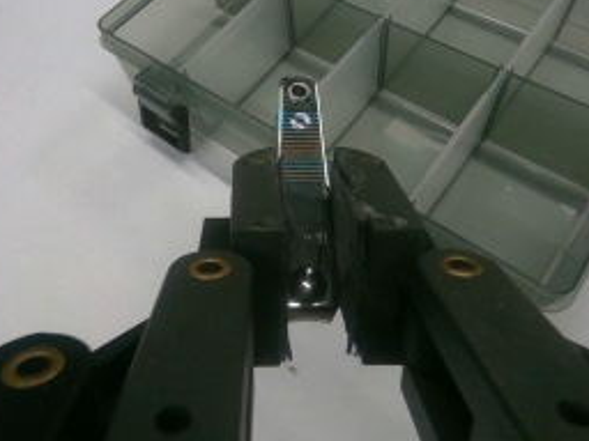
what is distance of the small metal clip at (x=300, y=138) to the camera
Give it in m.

approx. 0.104 m

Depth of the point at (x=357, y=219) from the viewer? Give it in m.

approx. 0.083 m

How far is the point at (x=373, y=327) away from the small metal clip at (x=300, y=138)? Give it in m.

approx. 0.042 m

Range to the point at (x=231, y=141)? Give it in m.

approx. 0.197 m

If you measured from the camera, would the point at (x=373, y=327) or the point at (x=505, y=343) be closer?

the point at (x=505, y=343)

